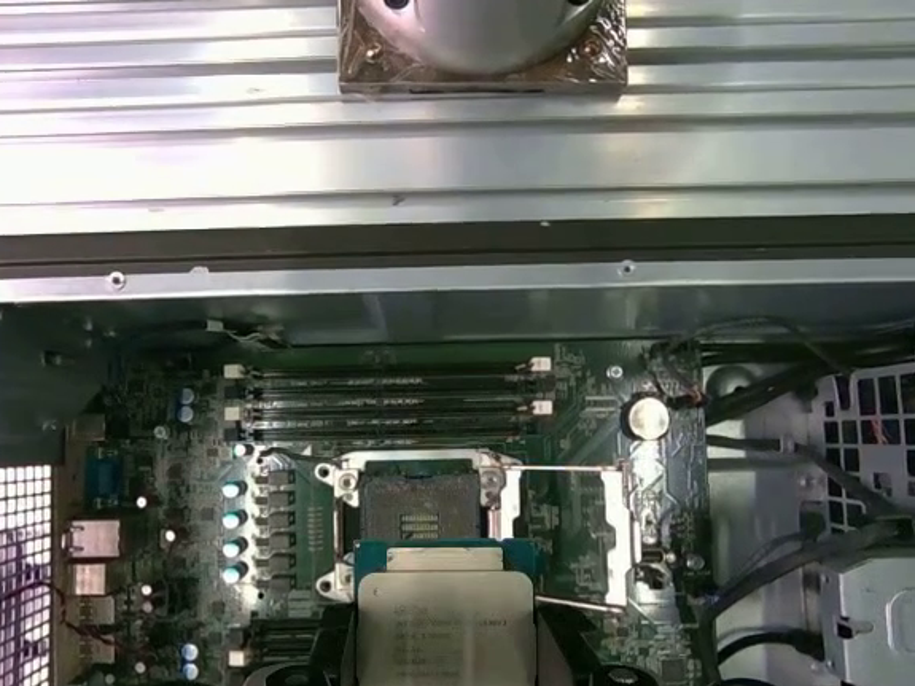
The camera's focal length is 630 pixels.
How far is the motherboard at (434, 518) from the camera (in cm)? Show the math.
Real size ≈ 30.5 cm
Edges: (69, 517), (707, 519)
Size in the image = √((707 − 69)² + (519 − 517)²) = 638 px
Distance = focal length × real size ÷ size in the image = 630 × 30.5 ÷ 638 = 30.1 cm
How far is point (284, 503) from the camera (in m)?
0.31
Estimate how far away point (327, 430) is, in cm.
31.5
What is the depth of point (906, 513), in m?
0.26
